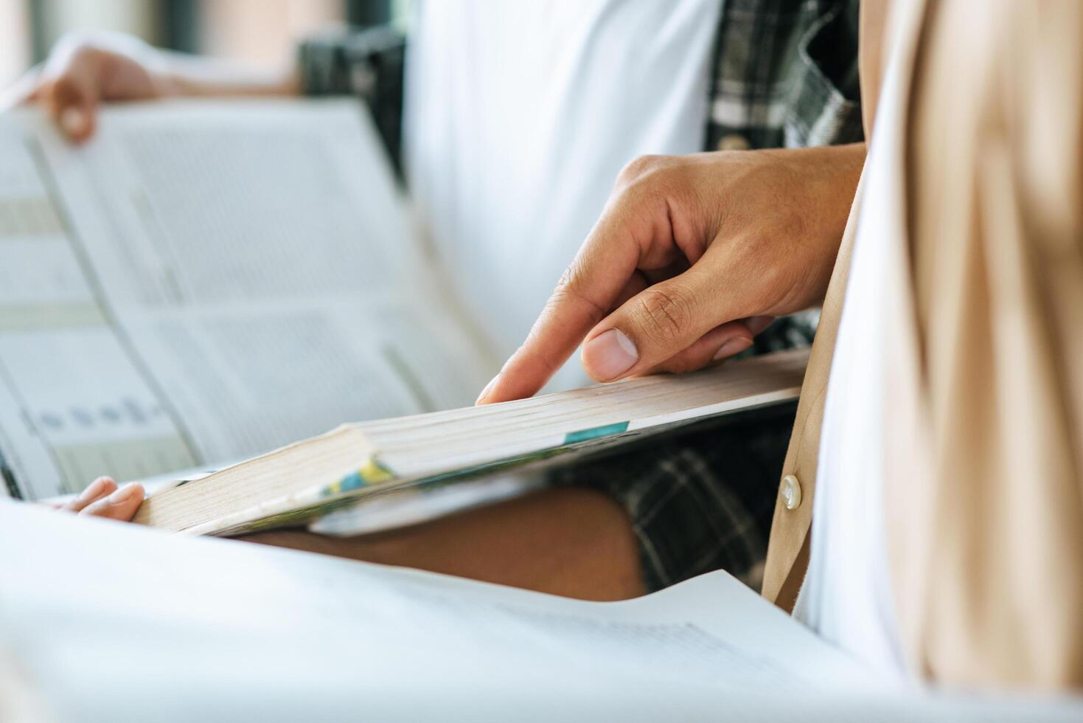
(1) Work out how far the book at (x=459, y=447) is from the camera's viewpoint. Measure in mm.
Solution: 442 mm
